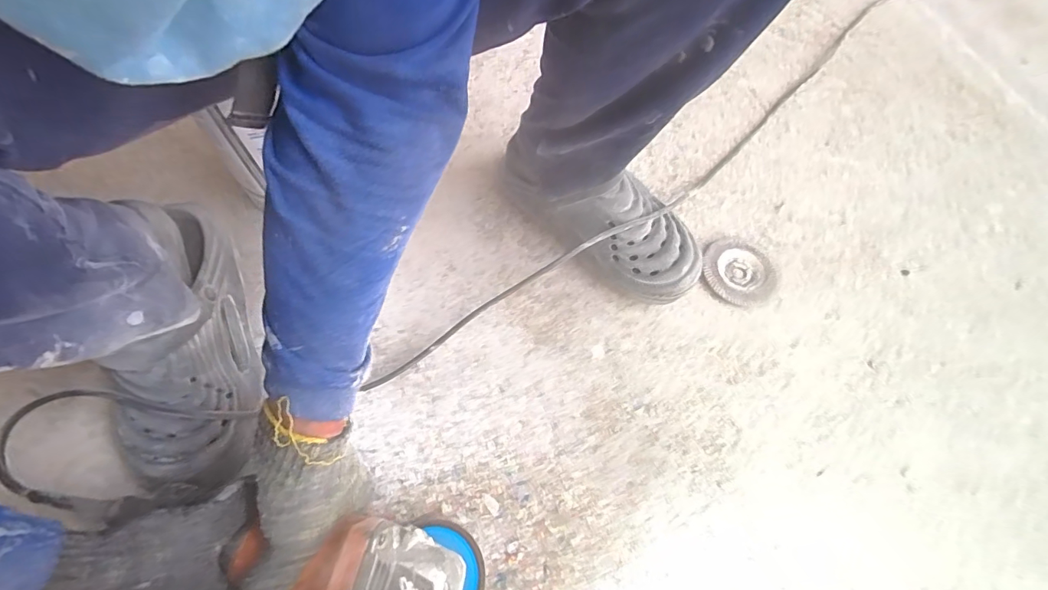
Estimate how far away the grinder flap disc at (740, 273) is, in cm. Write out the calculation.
Opposite edges: (702, 273), (777, 273)
Real size ~ 9.6 cm
Apparent size = 777 - 702 = 75 px
Focal length ~ 460 px
Distance from the camera = focal length * real size / apparent size = 460 * 9.6 / 75 = 58.9 cm
